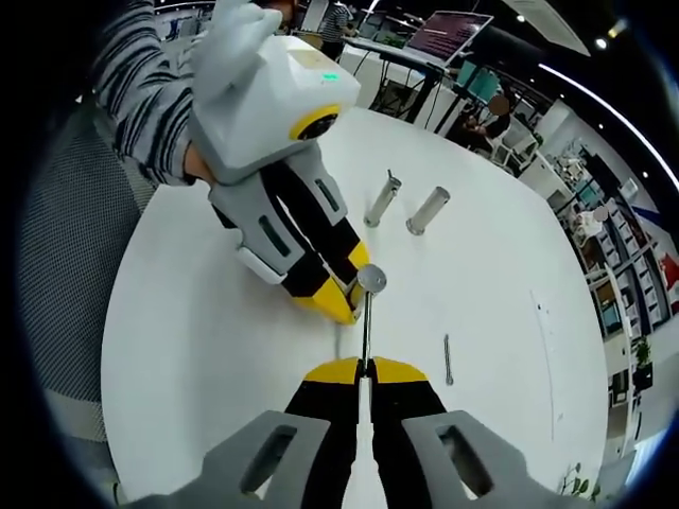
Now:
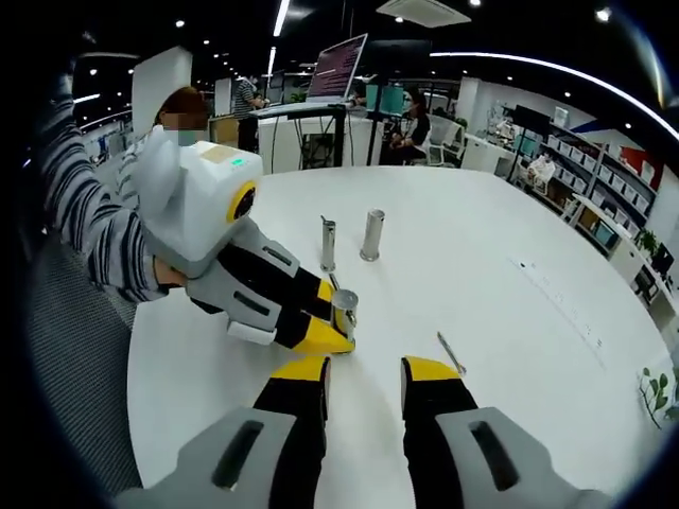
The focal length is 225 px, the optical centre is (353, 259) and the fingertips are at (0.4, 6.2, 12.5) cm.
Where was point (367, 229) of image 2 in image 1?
[426, 203]
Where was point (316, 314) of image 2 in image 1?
[337, 273]
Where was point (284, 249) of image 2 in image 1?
[337, 190]
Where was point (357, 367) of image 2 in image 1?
[347, 342]
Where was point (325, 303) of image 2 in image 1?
[351, 268]
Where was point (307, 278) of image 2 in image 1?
[346, 233]
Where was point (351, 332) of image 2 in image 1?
[361, 308]
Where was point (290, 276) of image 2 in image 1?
[330, 223]
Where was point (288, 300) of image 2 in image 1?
[315, 248]
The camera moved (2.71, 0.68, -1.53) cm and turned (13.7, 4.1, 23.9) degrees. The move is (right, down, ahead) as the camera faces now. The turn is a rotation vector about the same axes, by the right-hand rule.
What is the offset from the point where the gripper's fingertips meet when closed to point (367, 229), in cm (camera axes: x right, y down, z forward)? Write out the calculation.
Match in image 1: (426, 203)
Lens distortion: too large to triangulate
Depth by eye: about 26.8 cm
Right of the camera = (x - centre x) * depth / focal length = (367 - 353) * 26.8 / 225 = 1.7 cm
Down from the camera = (y - centre y) * depth / focal length = (229 - 259) * 26.8 / 225 = -3.6 cm
From the fingertips = (right, down, depth) - fingertips = (1.7, -3.6, 26.8) - (0.4, 6.2, 12.5) = (1.3, -9.8, 14.3) cm
Between the fingers? no
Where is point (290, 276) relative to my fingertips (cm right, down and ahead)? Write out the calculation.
Match in image 1: (330, 223)
Lens distortion: too large to triangulate
Depth by eye: about 16.7 cm
Right of the camera: about -4.9 cm
Down from the camera: about 1.3 cm
From the fingertips = (right, down, depth) - fingertips = (-4.9, 1.3, 16.7) - (0.4, 6.2, 12.5) = (-5.3, -4.9, 4.2) cm
Between the fingers? no
